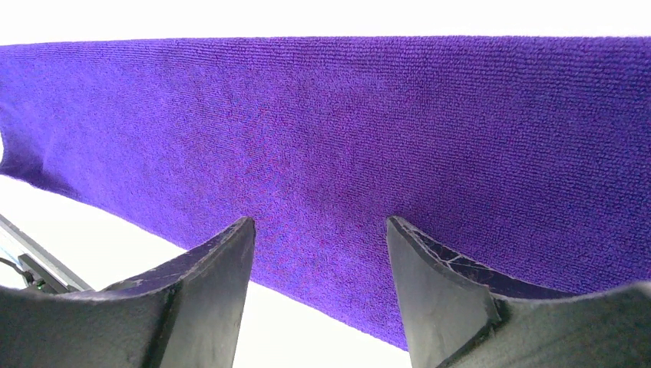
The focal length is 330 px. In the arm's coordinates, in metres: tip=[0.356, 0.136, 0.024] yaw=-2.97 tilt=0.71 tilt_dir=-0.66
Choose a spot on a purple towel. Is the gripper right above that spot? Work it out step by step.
Purple towel: pixel (473, 134)
Spot straight below the gripper: (332, 212)
Error right in the picture ~ 0.057 m
Error up in the picture ~ 0.045 m
Picture right, in the arm's axes = (cos(yaw), sin(yaw)) = (cos(-2.97), sin(-2.97)) = (-0.985, -0.171)
Picture up, in the arm's axes = (-sin(yaw), cos(yaw)) = (0.171, -0.985)
Move = error right * picture right + error up * picture up = 0.057 * (-0.985, -0.171) + 0.045 * (0.171, -0.985) = (-0.048, -0.054) m
Target = tip + move = (0.356, 0.136) + (-0.048, -0.054) = (0.308, 0.082) m
Distance to move = sqrt((-0.048)**2 + (-0.054)**2) = 0.072 m
Lined up (within 0.02 m)? 0.072 >= 0.02, so no
